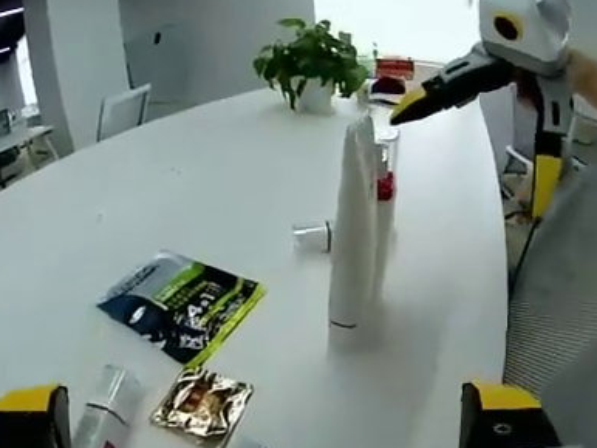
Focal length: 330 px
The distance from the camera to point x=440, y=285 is 13 inches.
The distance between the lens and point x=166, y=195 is 21 inches.
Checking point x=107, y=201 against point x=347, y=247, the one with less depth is point x=347, y=247.
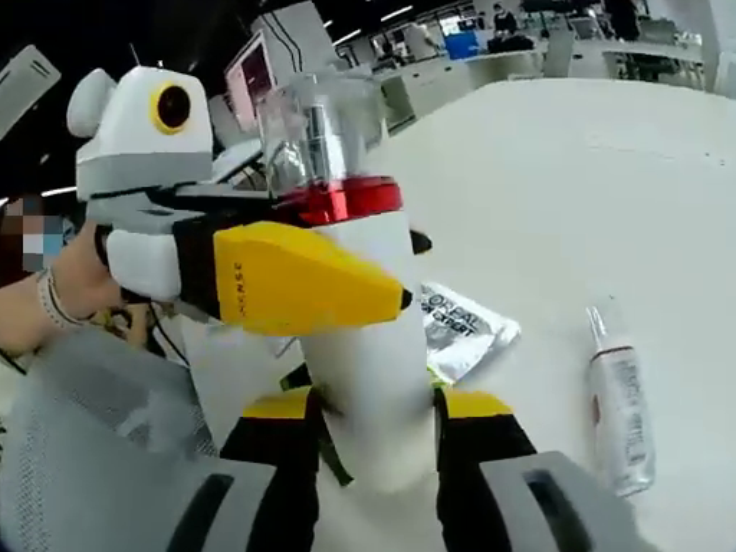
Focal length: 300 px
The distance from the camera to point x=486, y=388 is 7 inches.
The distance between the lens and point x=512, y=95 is 26 inches.
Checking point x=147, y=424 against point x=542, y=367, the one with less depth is point x=542, y=367.
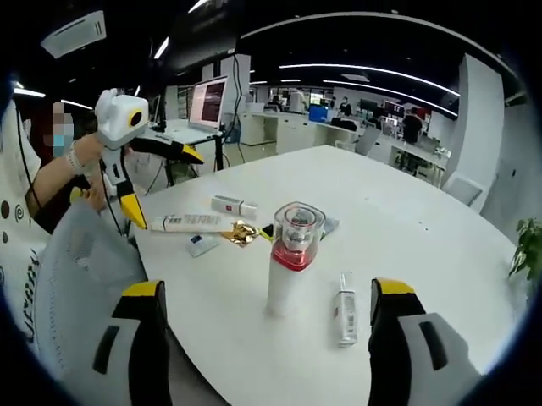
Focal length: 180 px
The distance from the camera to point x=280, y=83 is 191 inches.
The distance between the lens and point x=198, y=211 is 17 inches.
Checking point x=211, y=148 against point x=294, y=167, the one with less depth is point x=294, y=167.
